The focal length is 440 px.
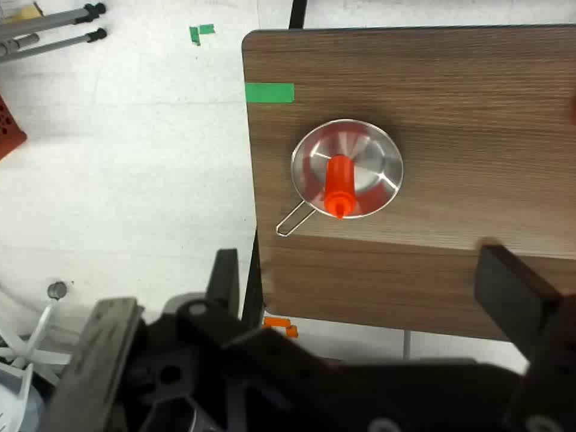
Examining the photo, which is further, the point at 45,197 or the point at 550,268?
the point at 45,197

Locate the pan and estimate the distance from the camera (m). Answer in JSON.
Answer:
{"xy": [374, 159], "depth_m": 0.550}

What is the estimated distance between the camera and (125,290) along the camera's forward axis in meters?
1.874

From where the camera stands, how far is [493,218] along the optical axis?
57.1 centimetres

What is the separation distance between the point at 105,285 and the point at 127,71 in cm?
98.0

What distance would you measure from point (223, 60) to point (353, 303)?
821 millimetres

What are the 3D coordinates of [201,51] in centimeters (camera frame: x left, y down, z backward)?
(24.0, -45.4, -121.6)

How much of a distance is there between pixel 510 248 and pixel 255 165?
35.8cm

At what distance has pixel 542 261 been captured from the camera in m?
0.593

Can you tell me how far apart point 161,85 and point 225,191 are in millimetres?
389

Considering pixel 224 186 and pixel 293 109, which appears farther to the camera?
pixel 224 186

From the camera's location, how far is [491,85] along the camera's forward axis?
0.483 meters

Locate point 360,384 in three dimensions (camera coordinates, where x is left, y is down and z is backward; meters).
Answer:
(-0.013, 0.031, -0.080)

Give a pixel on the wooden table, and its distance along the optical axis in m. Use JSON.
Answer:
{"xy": [455, 198], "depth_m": 0.566}

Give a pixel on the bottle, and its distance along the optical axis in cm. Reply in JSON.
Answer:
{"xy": [339, 183], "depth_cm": 50.2}

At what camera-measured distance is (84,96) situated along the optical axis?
1370mm

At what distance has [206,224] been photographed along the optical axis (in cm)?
157.6

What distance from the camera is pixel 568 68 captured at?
460 millimetres

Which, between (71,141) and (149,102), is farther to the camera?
(71,141)

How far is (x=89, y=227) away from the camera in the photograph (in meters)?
1.698
